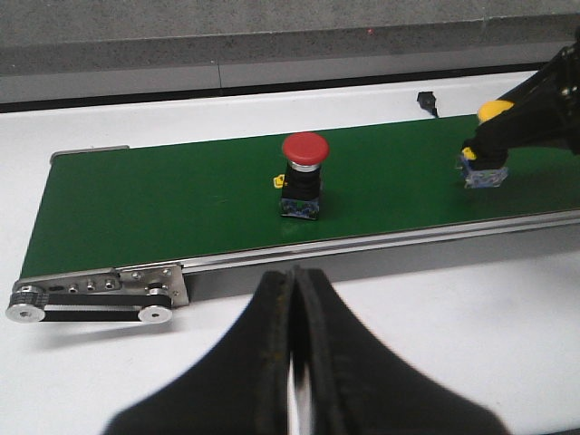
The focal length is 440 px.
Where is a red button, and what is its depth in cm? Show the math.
Location: (304, 149)
Edges: (283, 149), (328, 149)
Apparent size = 328 − 283 = 45 px
True size ≈ 3.6 cm
Depth = focal length × true size / apparent size = 440 × 3.6 / 45 = 35.2 cm
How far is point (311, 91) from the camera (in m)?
0.66
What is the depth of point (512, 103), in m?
0.35
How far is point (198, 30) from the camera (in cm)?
57.6
